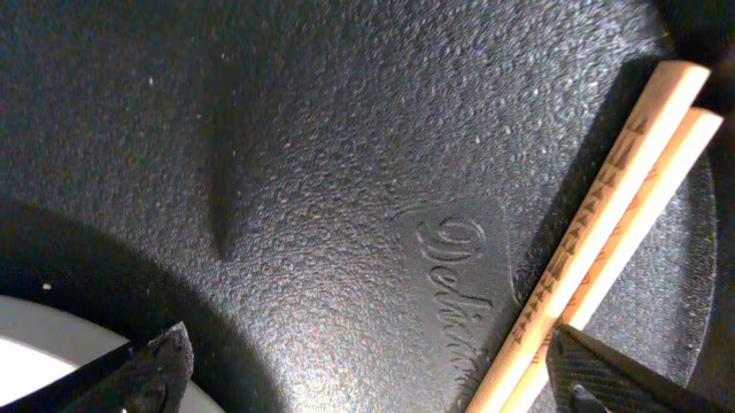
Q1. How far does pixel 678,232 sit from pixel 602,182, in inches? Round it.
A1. 1

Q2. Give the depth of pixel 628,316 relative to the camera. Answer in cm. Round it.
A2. 10

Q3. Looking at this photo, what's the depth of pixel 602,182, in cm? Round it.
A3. 8

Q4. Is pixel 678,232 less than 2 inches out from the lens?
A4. No

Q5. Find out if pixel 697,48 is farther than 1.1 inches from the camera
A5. Yes

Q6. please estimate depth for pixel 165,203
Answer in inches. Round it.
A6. 4

